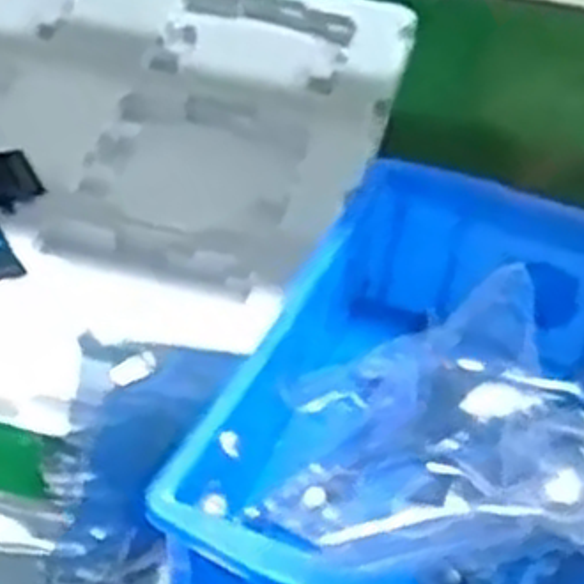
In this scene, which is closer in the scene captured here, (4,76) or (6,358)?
(6,358)

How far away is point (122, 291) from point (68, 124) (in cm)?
9.5

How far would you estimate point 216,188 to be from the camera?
560mm

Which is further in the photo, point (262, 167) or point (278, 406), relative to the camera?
point (262, 167)

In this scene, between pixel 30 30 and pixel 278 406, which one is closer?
pixel 278 406

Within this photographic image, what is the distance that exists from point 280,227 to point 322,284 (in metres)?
0.092

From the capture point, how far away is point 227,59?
64.8 centimetres

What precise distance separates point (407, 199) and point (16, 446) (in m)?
0.172

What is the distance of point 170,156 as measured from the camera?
22.70 inches

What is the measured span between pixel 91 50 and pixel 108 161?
0.082 metres

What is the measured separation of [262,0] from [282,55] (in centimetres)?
4.7

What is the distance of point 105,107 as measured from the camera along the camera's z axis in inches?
23.27

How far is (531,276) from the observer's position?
480 mm

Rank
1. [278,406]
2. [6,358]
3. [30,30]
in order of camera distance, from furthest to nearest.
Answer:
[30,30], [6,358], [278,406]

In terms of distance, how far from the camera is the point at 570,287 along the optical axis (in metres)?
0.484

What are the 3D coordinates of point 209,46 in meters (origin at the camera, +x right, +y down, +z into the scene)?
(-0.042, -0.121, 0.654)

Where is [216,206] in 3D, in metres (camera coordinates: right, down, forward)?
(-0.032, -0.036, 0.551)

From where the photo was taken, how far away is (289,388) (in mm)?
447

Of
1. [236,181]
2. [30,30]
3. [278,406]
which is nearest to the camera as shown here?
[278,406]

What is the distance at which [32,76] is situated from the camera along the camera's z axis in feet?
1.984

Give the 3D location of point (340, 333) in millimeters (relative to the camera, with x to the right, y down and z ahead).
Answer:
(18, 15, 473)

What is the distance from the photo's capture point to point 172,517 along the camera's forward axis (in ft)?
1.142

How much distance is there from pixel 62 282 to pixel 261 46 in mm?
195
